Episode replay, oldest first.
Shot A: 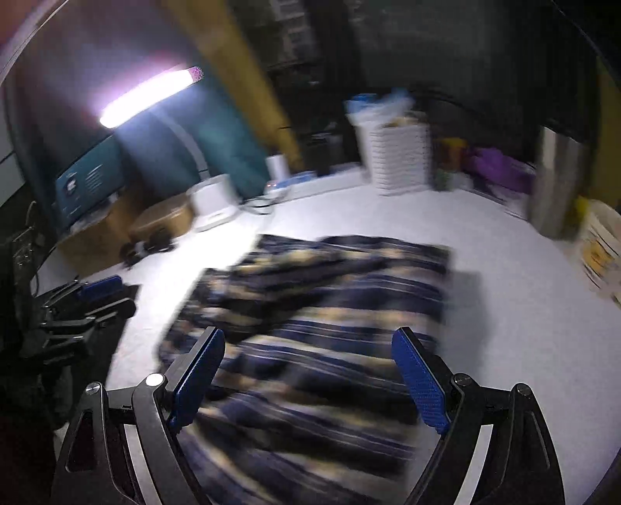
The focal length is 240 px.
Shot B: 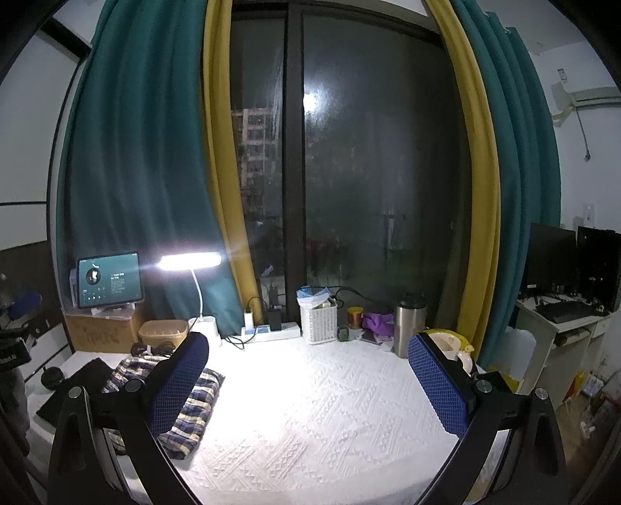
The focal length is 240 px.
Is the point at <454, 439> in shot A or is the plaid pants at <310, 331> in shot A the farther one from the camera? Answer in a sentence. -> The farther one is the plaid pants at <310, 331> in shot A.
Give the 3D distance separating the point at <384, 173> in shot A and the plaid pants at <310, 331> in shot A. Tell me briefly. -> Close to 28.6 cm.
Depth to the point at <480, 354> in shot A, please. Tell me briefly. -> Estimated at 15.7 cm.
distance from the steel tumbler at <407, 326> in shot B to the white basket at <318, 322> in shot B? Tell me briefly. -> Straight line: 25.7 cm.
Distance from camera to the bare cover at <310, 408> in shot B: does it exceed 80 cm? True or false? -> false
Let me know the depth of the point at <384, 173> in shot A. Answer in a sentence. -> It's roughly 35.1 cm from the lens.
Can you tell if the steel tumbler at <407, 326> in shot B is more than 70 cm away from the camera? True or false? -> false
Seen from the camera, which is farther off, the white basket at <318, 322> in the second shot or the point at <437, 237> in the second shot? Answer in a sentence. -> The point at <437, 237> in the second shot lies farther out.
